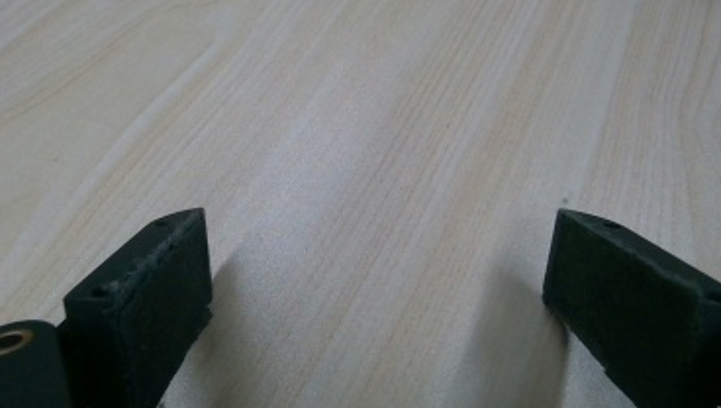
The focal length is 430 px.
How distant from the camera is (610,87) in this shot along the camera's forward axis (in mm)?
139

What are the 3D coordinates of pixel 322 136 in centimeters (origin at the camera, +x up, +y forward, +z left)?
(2.0, 12.4, 1.1)

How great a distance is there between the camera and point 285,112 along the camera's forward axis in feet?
0.420

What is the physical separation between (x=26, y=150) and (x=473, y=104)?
0.133 m

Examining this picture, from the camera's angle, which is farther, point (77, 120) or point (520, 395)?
point (77, 120)

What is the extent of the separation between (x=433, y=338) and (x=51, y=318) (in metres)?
0.090

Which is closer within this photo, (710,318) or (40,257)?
(710,318)

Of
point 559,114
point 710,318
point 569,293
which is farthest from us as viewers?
point 559,114

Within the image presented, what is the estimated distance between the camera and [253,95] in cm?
13.1

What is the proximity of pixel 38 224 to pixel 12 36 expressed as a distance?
3.10 inches

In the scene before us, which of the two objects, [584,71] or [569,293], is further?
[584,71]

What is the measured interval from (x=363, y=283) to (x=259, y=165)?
44mm

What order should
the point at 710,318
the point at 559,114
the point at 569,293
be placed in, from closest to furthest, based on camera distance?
1. the point at 710,318
2. the point at 569,293
3. the point at 559,114

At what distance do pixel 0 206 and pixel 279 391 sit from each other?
90 mm

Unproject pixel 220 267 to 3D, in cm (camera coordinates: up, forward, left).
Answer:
(-1.6, 10.4, 3.5)

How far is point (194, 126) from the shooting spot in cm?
12.4

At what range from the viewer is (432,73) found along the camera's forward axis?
0.138 m

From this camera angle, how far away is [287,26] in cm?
14.6

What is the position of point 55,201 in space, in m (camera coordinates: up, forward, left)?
(0.001, 0.111, 0.083)

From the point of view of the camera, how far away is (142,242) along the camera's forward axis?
72 mm

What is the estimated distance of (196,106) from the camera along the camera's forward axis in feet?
0.419

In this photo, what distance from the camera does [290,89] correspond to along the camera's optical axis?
133mm

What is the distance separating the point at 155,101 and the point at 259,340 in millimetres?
81
